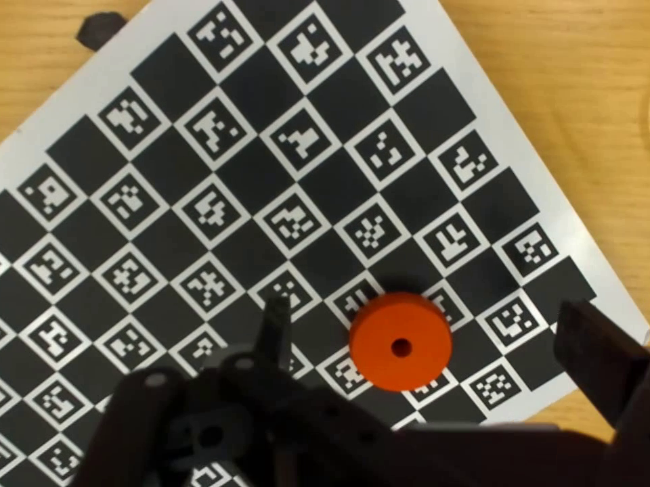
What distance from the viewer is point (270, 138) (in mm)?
166

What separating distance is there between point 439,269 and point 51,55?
16.0 cm

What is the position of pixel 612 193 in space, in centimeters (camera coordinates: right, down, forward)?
(10.5, -1.8, 18.0)

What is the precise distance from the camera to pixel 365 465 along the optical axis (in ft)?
0.257

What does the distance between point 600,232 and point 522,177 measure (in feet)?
0.143

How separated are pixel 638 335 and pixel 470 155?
0.095 m

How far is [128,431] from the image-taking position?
0.092 m

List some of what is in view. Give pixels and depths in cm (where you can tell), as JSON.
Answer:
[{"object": "orange ring", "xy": [380, 341]}, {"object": "checkered board", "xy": [262, 162], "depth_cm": 16.8}]

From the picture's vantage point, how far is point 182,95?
162mm

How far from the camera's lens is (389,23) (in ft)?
0.507

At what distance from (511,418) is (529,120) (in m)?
0.115

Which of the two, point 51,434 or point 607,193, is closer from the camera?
point 607,193

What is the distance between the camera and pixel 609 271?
0.177 m

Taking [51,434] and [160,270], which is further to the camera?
[51,434]

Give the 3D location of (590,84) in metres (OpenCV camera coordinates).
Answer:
(0.093, -0.056, 0.172)

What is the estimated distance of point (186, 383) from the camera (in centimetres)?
11.2

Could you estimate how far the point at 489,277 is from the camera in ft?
0.587

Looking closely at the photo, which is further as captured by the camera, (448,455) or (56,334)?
(56,334)
